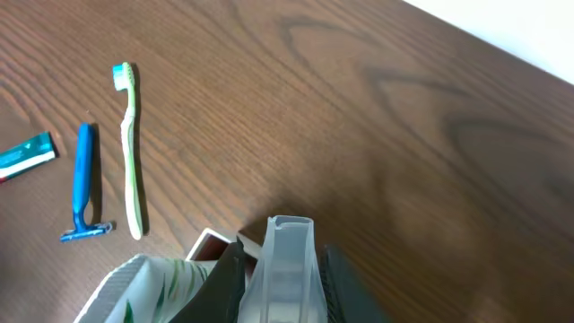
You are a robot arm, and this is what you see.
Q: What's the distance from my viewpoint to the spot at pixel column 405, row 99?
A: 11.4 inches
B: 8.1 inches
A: A
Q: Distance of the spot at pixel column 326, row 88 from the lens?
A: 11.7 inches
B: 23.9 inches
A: A
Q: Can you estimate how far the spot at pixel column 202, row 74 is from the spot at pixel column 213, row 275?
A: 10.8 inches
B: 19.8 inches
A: A
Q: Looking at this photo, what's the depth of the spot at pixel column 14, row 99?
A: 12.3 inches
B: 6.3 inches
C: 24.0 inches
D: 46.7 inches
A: A
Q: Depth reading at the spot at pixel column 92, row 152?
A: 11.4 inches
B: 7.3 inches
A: A
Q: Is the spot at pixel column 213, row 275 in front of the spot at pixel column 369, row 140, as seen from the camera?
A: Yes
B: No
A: A
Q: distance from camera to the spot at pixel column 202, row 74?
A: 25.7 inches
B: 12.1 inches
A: B
